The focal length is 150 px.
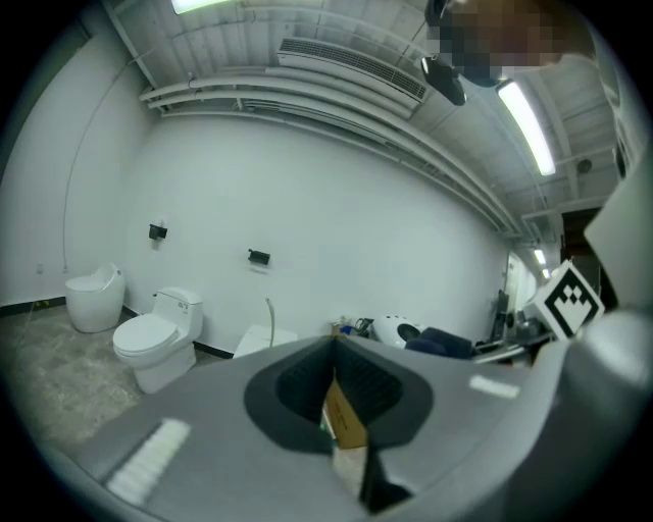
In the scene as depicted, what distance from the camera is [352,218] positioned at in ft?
4.893

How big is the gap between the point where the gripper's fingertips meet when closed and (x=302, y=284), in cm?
131.3

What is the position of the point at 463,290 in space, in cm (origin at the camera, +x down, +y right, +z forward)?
(43.7, 201.1, 186.3)

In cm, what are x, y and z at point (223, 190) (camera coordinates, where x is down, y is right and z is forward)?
(-69.3, -103.2, 123.8)

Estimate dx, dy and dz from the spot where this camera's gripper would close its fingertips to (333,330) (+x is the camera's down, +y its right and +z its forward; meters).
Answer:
(0.608, 0.020, 1.265)

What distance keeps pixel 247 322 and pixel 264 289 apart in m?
0.372

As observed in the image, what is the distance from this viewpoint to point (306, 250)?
1397 millimetres

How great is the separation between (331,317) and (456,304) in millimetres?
1877

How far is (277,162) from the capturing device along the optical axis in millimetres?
1342

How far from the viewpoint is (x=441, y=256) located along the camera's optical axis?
1.763m

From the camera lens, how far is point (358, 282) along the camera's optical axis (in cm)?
149.2

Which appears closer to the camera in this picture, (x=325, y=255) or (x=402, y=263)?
(x=325, y=255)

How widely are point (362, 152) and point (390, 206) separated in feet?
2.343

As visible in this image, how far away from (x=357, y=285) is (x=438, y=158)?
1785mm

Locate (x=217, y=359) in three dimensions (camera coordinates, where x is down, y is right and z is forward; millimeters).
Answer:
(987, -1124, 1176)

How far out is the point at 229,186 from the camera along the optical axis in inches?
49.13

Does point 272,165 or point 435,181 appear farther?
point 435,181

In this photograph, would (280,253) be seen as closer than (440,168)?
Yes

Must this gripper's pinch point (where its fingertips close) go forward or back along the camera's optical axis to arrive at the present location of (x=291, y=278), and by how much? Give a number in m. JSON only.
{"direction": "forward", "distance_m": 1.258}

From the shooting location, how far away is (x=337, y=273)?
1.450m

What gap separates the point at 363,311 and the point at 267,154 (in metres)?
1.894

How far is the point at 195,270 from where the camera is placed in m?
1.180

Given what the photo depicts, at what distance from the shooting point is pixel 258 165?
51.38 inches

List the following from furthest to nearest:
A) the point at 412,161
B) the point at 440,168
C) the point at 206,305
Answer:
the point at 412,161 > the point at 440,168 > the point at 206,305

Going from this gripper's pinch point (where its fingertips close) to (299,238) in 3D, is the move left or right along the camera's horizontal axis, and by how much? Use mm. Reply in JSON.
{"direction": "left", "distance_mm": 291}

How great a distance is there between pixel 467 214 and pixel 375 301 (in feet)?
6.996

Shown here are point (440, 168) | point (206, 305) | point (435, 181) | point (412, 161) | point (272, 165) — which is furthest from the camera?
point (435, 181)
